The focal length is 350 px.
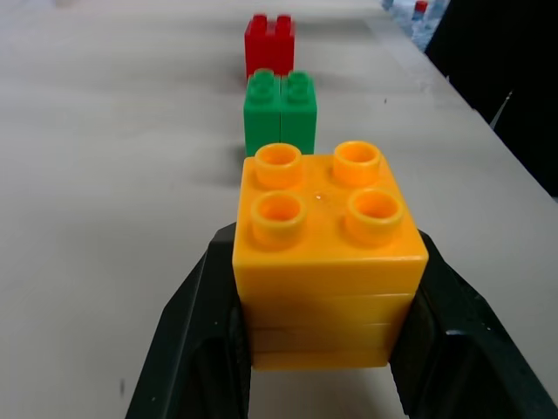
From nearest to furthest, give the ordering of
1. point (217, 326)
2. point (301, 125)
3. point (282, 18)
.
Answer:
point (217, 326) < point (301, 125) < point (282, 18)

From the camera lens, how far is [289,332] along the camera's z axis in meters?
0.07

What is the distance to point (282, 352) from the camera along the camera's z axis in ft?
0.24

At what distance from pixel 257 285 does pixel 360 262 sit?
18 millimetres

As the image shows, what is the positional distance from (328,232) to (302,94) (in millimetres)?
99

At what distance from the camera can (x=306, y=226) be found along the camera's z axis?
62 millimetres

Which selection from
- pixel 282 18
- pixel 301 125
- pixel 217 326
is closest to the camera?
pixel 217 326

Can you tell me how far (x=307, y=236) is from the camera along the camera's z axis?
61mm

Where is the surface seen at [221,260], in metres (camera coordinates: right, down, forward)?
(-0.012, 0.010, 0.071)

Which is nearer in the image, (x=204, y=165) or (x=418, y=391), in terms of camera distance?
(x=418, y=391)

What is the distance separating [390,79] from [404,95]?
0.03 m

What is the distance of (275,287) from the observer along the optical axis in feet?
0.20

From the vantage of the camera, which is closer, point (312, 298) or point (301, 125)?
point (312, 298)

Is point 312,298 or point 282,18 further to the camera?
point 282,18

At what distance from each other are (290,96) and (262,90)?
1.3cm

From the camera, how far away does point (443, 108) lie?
8.83 inches

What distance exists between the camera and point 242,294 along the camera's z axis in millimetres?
62

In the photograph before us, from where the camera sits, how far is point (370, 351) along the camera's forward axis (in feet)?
0.24

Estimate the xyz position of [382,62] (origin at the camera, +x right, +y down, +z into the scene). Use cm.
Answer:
(8.4, -12.2, 28.0)

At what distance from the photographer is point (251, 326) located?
0.220 ft

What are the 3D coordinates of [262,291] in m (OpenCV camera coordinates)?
(-0.003, 0.014, 0.061)

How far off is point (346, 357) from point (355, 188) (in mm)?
36
